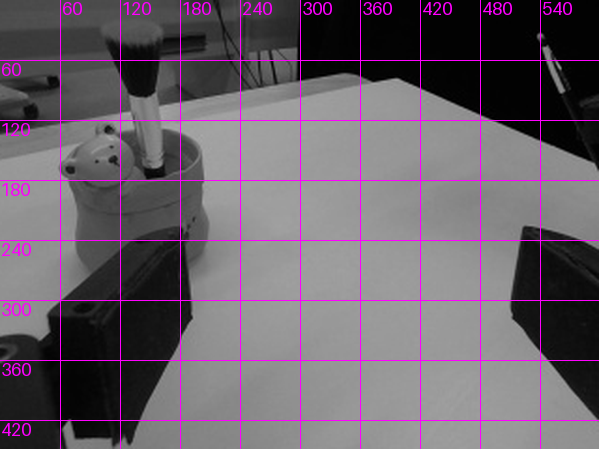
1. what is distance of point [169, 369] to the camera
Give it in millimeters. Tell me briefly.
About 225 mm.
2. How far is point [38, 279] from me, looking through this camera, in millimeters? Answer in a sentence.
That's 265 mm.
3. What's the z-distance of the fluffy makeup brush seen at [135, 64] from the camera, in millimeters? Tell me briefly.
Approximately 182 mm.
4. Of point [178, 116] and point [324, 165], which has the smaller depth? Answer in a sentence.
Pretty sure it's point [324, 165].
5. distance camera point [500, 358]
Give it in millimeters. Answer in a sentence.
I'd say 253 mm.
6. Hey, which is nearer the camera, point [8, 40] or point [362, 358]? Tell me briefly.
Point [362, 358], I think.
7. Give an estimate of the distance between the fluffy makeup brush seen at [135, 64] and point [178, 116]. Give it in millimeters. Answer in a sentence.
I'd say 350 mm.
